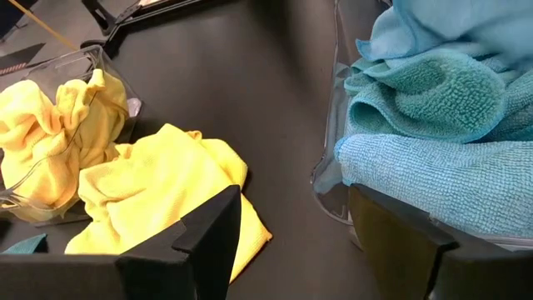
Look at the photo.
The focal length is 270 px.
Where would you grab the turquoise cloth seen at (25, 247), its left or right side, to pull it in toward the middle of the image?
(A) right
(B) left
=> A
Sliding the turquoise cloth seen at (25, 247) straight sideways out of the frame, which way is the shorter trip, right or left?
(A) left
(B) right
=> A
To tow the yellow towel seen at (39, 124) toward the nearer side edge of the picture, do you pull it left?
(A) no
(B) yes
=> B
